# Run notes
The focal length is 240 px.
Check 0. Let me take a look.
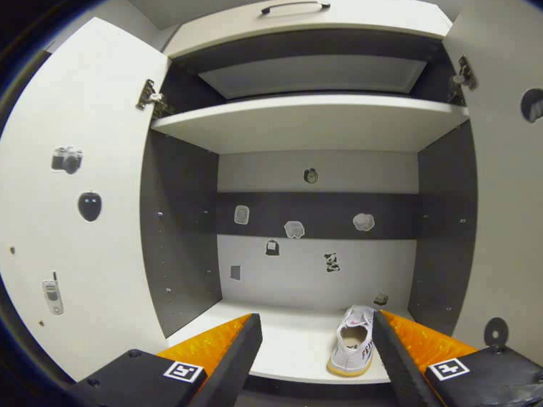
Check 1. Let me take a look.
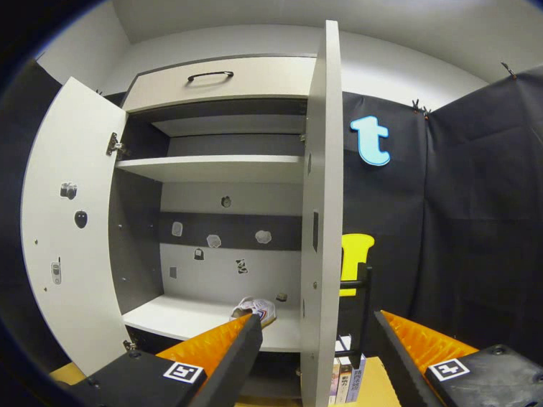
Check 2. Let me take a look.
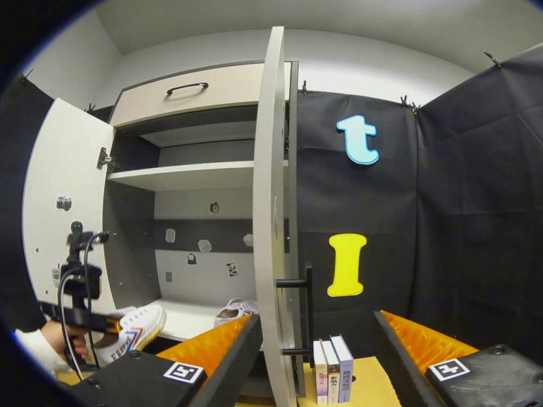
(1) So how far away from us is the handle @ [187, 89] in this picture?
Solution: 505 millimetres.
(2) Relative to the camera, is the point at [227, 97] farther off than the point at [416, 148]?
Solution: No.
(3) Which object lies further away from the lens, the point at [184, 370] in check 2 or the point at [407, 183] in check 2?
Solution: The point at [407, 183] in check 2.
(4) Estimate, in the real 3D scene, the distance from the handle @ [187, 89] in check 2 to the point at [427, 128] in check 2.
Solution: 1104 millimetres.
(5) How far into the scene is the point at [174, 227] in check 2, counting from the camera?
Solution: 769 millimetres.
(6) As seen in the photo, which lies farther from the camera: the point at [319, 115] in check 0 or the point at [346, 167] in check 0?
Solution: The point at [346, 167] in check 0.
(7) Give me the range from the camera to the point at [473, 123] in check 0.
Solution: 189 millimetres.
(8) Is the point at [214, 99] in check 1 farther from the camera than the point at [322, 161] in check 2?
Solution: No.
